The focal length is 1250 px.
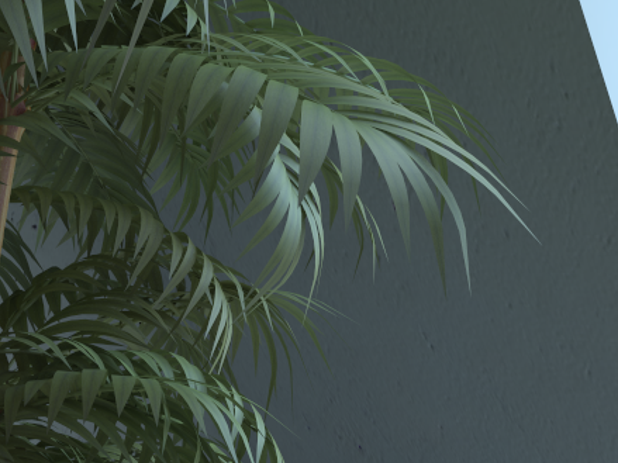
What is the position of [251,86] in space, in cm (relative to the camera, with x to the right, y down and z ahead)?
(-3, -8, 69)

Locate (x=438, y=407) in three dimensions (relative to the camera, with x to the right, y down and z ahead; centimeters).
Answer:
(21, 29, 207)

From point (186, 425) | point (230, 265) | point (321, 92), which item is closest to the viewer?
point (186, 425)

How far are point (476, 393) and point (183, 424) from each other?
1050 mm

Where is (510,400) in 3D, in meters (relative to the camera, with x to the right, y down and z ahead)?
(0.31, 0.26, 1.94)

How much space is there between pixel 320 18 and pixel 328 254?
1.38 ft

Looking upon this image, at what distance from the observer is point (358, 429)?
225 cm

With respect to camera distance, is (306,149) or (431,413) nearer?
(306,149)

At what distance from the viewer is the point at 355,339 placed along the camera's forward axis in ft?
6.94

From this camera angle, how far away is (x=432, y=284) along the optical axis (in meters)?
1.92

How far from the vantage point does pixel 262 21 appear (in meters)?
1.24

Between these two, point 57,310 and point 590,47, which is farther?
point 590,47

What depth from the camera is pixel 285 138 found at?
33.4 inches

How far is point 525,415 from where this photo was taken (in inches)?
76.4

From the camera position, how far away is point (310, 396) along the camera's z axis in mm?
2291

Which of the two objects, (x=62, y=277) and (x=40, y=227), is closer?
(x=62, y=277)

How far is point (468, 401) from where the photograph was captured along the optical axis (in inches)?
79.2

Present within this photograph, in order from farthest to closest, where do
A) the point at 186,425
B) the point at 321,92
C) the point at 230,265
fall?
the point at 230,265 → the point at 321,92 → the point at 186,425

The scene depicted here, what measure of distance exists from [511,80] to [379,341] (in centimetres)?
60

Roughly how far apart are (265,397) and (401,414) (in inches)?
13.8

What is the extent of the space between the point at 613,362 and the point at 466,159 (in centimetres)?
67

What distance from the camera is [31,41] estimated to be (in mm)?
983

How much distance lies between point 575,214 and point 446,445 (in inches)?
23.2
